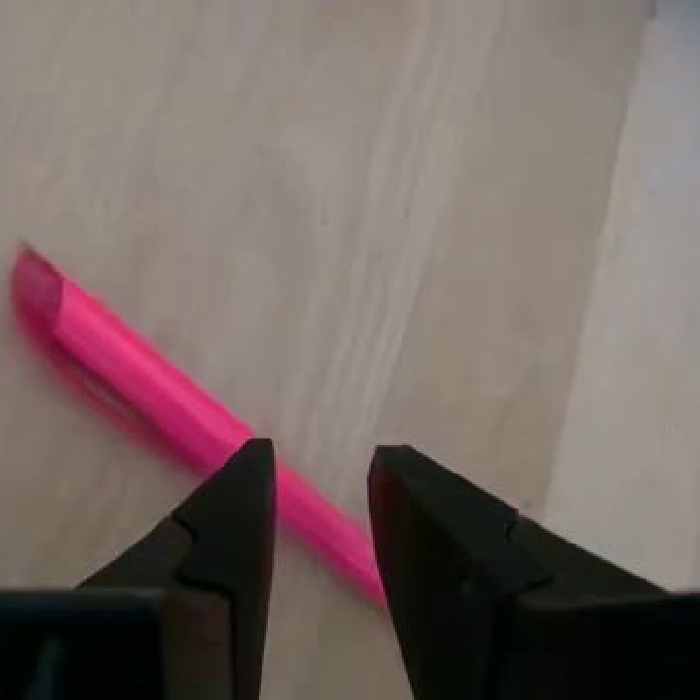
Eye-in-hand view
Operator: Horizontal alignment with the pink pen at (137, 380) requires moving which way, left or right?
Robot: Left for the pink pen at (137, 380).
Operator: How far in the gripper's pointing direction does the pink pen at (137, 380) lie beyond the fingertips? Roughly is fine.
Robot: That'd be 2 centimetres.
